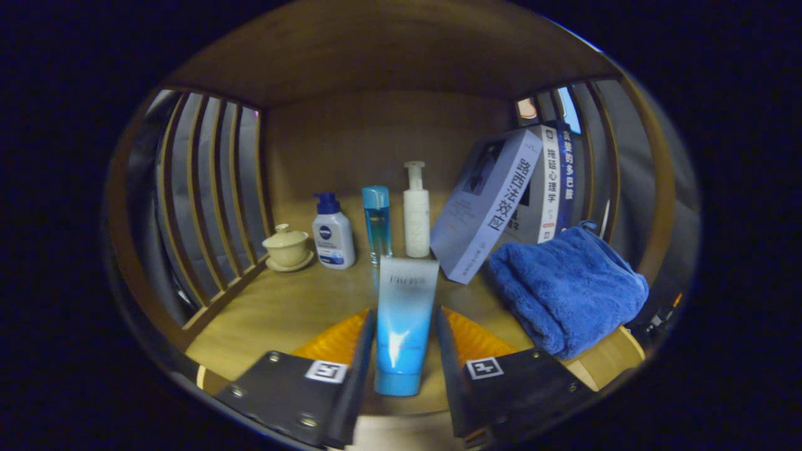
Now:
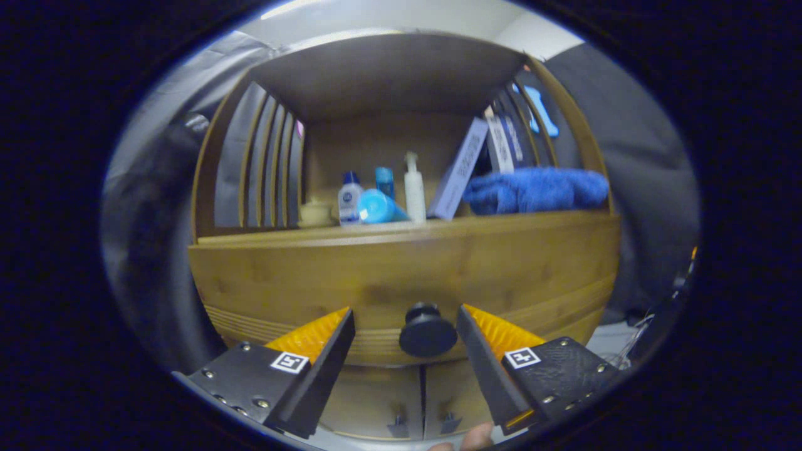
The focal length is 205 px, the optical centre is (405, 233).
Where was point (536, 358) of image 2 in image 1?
on the gripper
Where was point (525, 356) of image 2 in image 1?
on the gripper
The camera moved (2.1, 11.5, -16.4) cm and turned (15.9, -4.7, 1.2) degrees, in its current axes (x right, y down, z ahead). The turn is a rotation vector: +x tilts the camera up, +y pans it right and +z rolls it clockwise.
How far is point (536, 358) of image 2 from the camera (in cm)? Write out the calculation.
Same point in image 1: it moves with the camera, so can't triangulate
Depth by eye ≈ 5.8 cm
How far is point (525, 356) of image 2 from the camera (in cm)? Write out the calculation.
Same point in image 1: it moves with the camera, so can't triangulate
Depth by eye ≈ 6.3 cm
